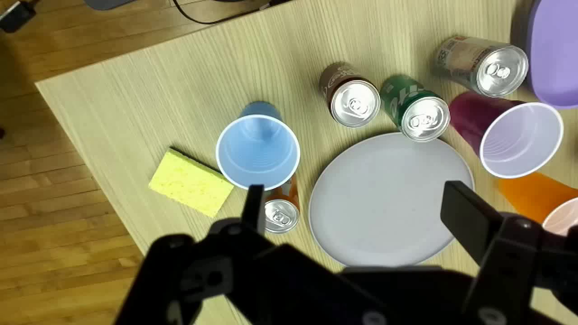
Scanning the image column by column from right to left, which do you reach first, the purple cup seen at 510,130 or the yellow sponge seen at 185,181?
the purple cup
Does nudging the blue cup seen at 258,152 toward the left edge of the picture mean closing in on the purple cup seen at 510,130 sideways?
no
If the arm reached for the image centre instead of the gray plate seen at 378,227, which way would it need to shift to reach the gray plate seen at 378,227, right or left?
right
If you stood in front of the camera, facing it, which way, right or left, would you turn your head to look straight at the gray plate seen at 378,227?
left
